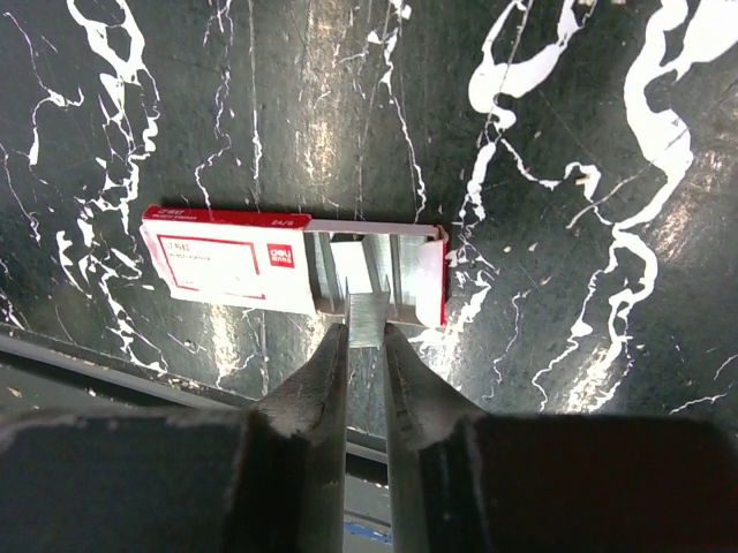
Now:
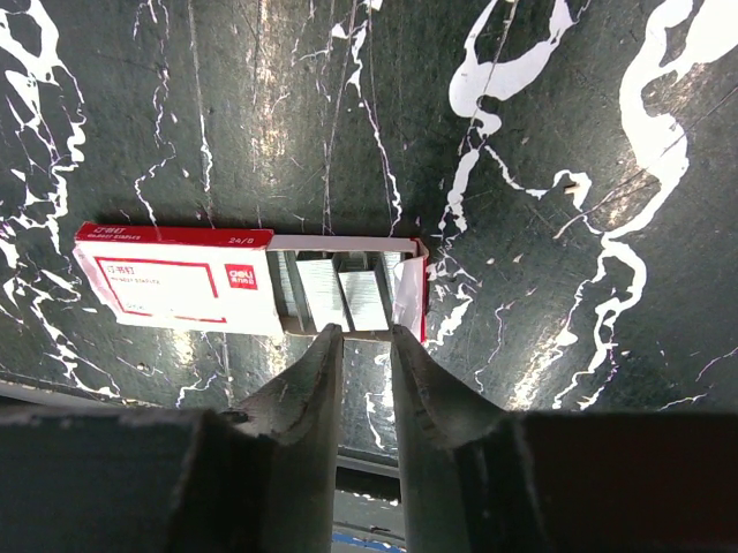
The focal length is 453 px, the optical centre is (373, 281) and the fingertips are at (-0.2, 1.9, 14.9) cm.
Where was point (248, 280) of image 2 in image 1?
[286, 259]
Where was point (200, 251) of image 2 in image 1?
[246, 231]
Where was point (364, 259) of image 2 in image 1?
[391, 243]
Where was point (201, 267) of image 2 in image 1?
[246, 246]
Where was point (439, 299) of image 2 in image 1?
[459, 285]
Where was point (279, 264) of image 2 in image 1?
[315, 245]
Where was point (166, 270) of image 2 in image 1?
[216, 247]
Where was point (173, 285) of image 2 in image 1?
[221, 261]
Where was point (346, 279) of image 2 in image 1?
[374, 261]
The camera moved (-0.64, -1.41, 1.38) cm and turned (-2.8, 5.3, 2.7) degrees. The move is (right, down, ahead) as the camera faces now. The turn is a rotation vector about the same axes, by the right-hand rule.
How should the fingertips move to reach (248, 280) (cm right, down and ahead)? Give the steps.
In image 1: (286, 259)
Lens distortion: small
Without the rotation = (286, 259) rotated by (2.8, -5.3, -2.7) degrees = (240, 241)
Parallax in y = 241 − 280 = -39 px
Pixels from centre = 241 − 281 = -40 px
Depth = (focal length × move down − pixels from centre × move ahead) / parallax = (453 × (-1.41) − (-40) × 1.38) / (-39) = (-638.73 − (-55.2)) / (-39) = -583.53 / (-39) = 15.0 cm
Right of the camera = (x − centre x) × depth / focal length = (248 − 373) × 15.0 / 453 = -4.1 cm
Down from the camera = (y − centre y) × depth / focal length = (280 − 281) × 15.0 / 453 = 0.0 cm
Offset = (right, down, depth) − fingertips = (-4.1, 0.0, 15.0) − (-0.2, 1.9, 14.9) = (-3.9, -1.9, 0.1) cm
If I closed now, would that point be between the fingertips? no
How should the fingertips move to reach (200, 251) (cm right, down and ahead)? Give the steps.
In image 1: (246, 231)
Lens distortion: small
Without the rotation = (246, 231) rotated by (2.8, -5.3, -2.7) degrees = (196, 214)
Parallax in y = 214 − 251 = -37 px
Pixels from centre = 214 − 281 = -67 px
Depth = (focal length × move down − pixels from centre × move ahead) / parallax = (453 × (-1.41) − (-67) × 1.38) / (-37) = (-638.73 − (-92.46)) / (-37) = -546.27 / (-37) = 14.8 cm
Right of the camera = (x − centre x) × depth / focal length = (200 − 373) × 14.8 / 453 = -5.7 cm
Down from the camera = (y − centre y) × depth / focal length = (251 − 281) × 14.8 / 453 = -1.0 cm
Offset = (right, down, depth) − fingertips = (-5.7, -1.0, 14.8) − (-0.2, 1.9, 14.9) = (-5.5, -2.9, -0.1) cm
If I closed now, would that point be between the fingertips? no
